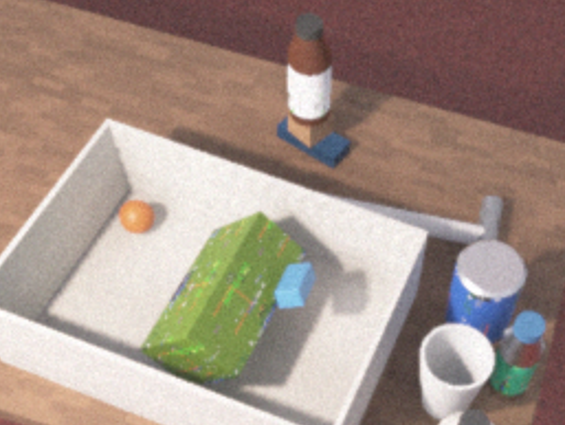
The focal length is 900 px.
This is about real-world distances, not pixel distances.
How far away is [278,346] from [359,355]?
0.090m

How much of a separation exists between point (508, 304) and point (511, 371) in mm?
72

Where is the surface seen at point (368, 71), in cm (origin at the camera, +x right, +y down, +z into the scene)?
(21.1, -34.3, 223.2)

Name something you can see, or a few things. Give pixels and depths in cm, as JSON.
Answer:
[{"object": "bottle", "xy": [517, 357], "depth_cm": 87.7}, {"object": "box", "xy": [223, 302], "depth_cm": 91.0}, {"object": "cup", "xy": [453, 366], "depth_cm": 94.6}, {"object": "can", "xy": [486, 287], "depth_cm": 91.0}]

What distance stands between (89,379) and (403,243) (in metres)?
0.354

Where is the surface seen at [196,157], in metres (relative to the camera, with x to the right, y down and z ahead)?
(-0.092, -0.059, 1.017)

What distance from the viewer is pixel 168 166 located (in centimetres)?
105.5

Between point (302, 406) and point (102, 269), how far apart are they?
287 mm

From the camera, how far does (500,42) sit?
2.289m

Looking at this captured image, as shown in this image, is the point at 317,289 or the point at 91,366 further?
the point at 317,289

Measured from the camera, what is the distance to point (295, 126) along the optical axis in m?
1.144

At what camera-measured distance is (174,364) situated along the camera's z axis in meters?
0.937

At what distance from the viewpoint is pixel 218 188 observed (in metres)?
1.044

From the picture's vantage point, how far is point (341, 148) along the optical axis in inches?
45.11

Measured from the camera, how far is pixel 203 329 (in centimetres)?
88.9

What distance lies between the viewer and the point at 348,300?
103.0cm
